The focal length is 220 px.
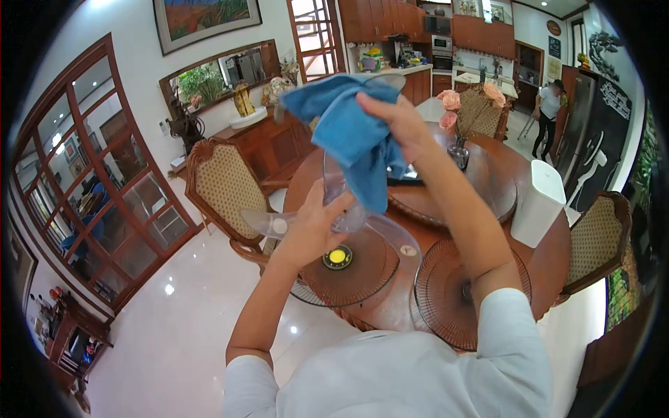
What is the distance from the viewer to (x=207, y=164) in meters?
0.96

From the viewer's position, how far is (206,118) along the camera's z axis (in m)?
1.68

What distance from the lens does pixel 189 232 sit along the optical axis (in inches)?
80.14

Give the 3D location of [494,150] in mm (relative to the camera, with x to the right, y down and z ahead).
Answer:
(1072, -412, 1137)

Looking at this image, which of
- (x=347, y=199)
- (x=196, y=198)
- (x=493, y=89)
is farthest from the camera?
(x=196, y=198)

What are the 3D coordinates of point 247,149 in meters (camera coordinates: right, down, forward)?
(-0.840, -0.570, 1.829)

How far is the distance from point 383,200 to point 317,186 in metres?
0.09

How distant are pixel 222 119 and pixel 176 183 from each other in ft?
2.79

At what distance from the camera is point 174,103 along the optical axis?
4.167 ft

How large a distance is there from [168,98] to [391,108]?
209.8 cm

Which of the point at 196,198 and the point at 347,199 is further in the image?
the point at 196,198

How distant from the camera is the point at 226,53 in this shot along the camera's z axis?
159.3 centimetres

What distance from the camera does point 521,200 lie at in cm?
67.5

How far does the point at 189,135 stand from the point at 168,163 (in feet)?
1.23

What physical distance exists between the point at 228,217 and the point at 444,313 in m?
1.08

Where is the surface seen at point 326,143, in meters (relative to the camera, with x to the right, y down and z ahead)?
(-0.011, -0.070, 0.218)

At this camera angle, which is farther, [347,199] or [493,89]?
[493,89]

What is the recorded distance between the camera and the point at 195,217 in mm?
2090

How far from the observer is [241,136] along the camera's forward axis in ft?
5.90

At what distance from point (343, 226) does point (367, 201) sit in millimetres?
62

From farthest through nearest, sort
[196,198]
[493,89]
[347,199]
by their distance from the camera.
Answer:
[196,198] → [493,89] → [347,199]

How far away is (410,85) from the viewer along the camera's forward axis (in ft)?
11.28
